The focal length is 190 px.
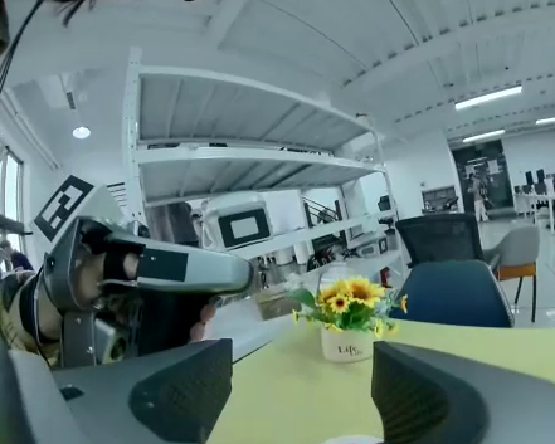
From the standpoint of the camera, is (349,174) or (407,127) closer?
(349,174)

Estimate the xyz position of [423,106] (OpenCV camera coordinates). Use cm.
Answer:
(276.9, -241.9, 291.0)

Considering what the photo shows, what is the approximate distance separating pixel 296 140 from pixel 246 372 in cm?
184.2

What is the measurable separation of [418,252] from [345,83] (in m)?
2.608

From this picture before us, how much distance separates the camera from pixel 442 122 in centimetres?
340.9

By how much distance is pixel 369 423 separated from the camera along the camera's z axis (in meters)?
0.164

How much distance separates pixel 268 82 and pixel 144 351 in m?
2.401

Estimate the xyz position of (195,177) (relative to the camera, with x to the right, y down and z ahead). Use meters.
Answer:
(-0.430, -0.237, 0.984)

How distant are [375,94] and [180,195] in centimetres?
326.8

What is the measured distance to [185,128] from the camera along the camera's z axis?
3.907 feet

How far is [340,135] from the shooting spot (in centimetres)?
179.2

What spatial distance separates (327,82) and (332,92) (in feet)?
0.510

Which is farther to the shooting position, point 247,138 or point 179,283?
point 247,138

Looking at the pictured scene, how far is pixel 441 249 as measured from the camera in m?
0.831

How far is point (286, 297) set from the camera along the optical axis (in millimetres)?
887

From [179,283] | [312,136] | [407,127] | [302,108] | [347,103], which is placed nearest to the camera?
[179,283]

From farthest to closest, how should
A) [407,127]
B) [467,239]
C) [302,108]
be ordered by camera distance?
[407,127], [302,108], [467,239]

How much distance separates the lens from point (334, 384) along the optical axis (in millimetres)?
269

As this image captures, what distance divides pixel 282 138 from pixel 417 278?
5.071ft

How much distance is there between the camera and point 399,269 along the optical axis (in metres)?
1.712

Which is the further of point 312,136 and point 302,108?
point 312,136

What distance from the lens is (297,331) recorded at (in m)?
0.511

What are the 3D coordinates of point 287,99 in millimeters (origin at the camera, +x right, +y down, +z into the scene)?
(48, -773, 1126)
